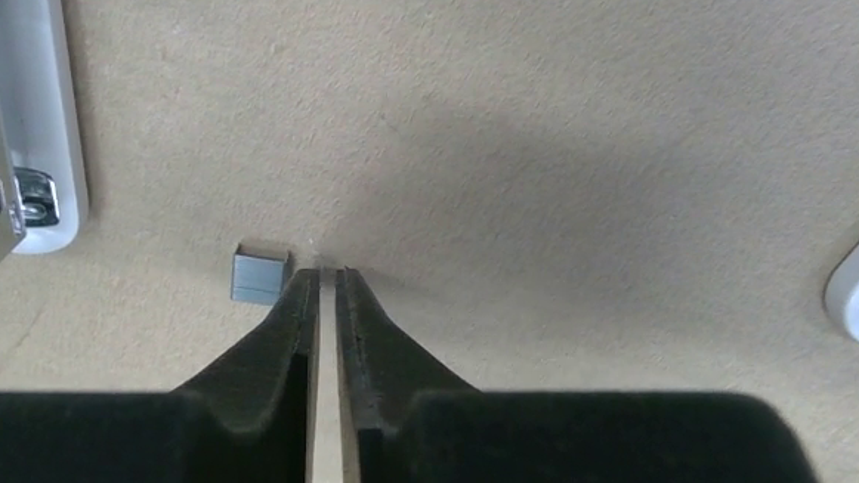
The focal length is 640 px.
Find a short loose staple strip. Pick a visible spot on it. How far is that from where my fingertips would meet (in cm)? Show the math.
Where the fingertips would meet: pixel (327, 281), depth ≈ 15.0 cm
Short loose staple strip: pixel (262, 272), depth ≈ 15.5 cm
Forward = object depth − fingertip depth = 15.5 − 15.0 = 0.5 cm
Right of the fingertips ≈ -1.6 cm
Down from the fingertips ≈ -0.2 cm
Straight-line distance = √(forward² + right² + down²) = √(0.5² + (-1.6)² + (-0.2)²) = 1.7 cm
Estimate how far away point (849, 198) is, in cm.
14.0
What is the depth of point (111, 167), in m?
0.15
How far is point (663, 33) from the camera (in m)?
0.13
